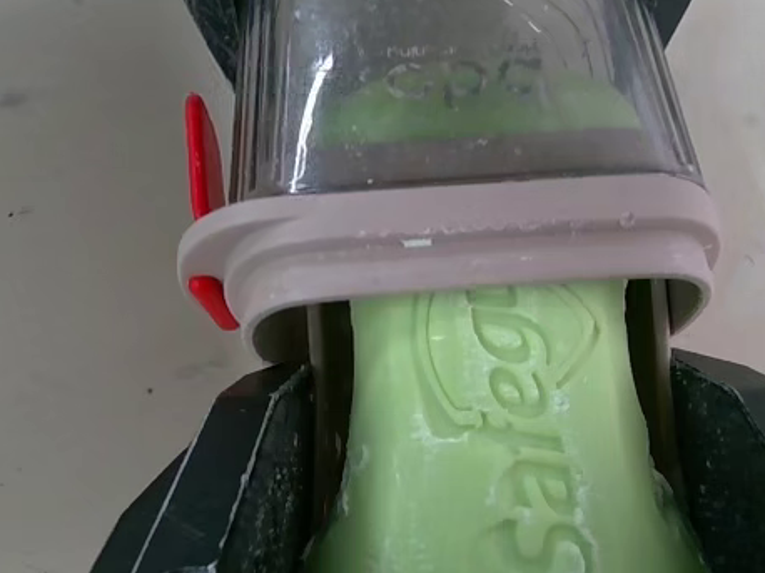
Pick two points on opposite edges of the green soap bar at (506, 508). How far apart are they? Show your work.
Physical size ≈ 4.0 cm
Endpoints: (336, 508), (677, 508)
Size in the image = 677 − 336 = 341 px
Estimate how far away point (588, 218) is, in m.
0.07
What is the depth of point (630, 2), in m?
0.10
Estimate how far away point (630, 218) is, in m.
0.07
